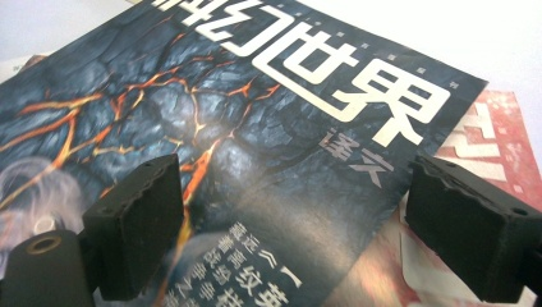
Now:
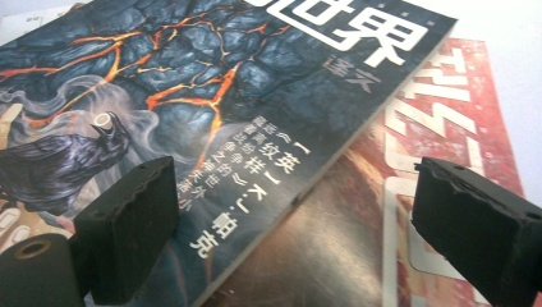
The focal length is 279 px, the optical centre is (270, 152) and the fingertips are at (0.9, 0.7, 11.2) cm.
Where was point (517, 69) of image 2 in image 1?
out of view
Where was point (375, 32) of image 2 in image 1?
[384, 95]
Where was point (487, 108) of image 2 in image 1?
[529, 189]
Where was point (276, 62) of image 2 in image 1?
[262, 139]
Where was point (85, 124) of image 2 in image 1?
[22, 233]
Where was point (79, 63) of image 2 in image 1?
[25, 140]
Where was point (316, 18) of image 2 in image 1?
[312, 74]
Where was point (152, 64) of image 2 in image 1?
[111, 142]
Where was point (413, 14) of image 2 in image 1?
[431, 71]
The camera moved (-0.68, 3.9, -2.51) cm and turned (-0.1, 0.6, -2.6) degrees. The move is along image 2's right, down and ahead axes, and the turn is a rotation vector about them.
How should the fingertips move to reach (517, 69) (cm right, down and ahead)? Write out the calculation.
Match in image 1: out of view, so can't triangulate
Depth ~ 17.2 cm
Right of the camera ~ 15.4 cm
Down from the camera ~ -5.2 cm
Offset = (right, down, depth) - fingertips = (15.4, -5.2, 17.2) - (0.9, 0.7, 11.2) = (14.5, -5.9, 6.0) cm
Between the fingers? no
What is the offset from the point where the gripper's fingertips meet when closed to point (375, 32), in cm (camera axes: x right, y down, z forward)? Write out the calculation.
Match in image 1: (384, 95)
Lens distortion: small
With the camera's turn undone = (384, 95) rotated by (0.1, -0.6, 2.6) degrees = (383, 100)
Shift in y = 100 - 32 = 68 px
Pixels from centre = 100 - 152 = -52 px
Depth = (focal length * move down - pixels from centre * move ahead) / shift = (279 * 3.9 - (-52) * (-2.51)) / 68 = (1088.1 - 130.52) / 68 = 957.58 / 68 = 14.1 cm
Right of the camera = (x - centre x) * depth / focal length = (375 - 270) * 14.1 / 279 = 5.3 cm
Down from the camera = (y - centre y) * depth / focal length = (32 - 152) * 14.1 / 279 = -6.1 cm
Offset = (right, down, depth) - fingertips = (5.3, -6.1, 14.1) - (0.9, 0.7, 11.2) = (4.4, -6.8, 2.9) cm
Between the fingers? no
